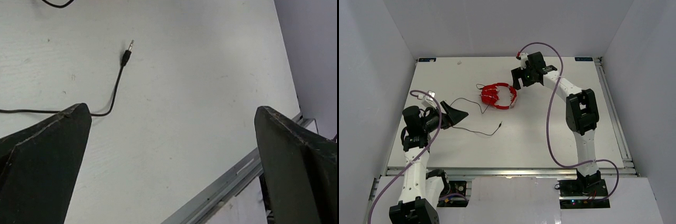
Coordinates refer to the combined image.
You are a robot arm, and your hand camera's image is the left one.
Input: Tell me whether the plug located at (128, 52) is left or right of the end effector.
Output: Left, that's it.
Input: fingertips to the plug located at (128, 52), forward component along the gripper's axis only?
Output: That'd be 18.6 centimeters.
